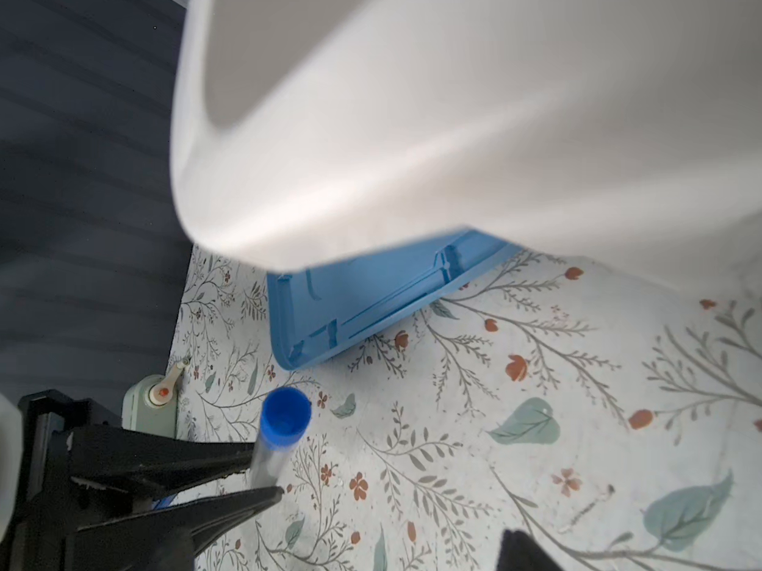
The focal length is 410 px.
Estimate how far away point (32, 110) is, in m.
0.521
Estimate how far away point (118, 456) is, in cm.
17.0
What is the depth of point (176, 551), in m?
0.082
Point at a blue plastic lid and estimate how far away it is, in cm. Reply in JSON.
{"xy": [288, 406], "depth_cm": 12.6}
